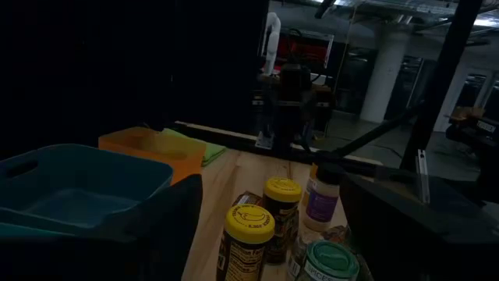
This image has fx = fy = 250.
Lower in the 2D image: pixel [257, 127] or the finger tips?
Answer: the finger tips
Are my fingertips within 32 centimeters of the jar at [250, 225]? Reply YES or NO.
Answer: YES
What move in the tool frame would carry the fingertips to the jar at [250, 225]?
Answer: 1.1 centimeters left, 10.2 centimeters down and 10.5 centimeters forward
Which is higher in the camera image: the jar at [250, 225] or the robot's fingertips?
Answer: the robot's fingertips
